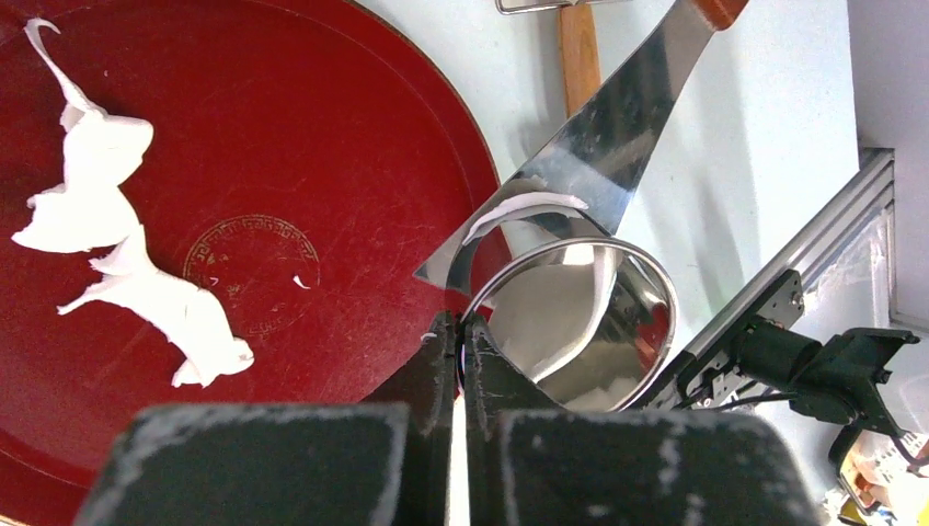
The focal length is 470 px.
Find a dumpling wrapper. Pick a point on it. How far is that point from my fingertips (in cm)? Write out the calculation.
Where the fingertips would meet: at (462, 324), depth: about 14.9 cm
Dumpling wrapper: at (179, 307), depth: about 24.1 cm
Ahead = object depth - fingertip depth = 24.1 - 14.9 = 9.2 cm
Right of the fingertips: about -14.7 cm
Down from the fingertips: about 0.3 cm
Distance = sqrt(ahead^2 + right^2 + down^2) = sqrt(9.2^2 + (-14.7)^2 + 0.3^2) = 17.3 cm
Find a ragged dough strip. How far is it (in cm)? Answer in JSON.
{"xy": [85, 218], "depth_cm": 21.2}
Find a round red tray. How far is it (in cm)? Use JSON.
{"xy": [314, 174], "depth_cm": 26.4}
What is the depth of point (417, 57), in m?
0.25
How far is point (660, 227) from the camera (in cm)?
41.4
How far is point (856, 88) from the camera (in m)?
0.56
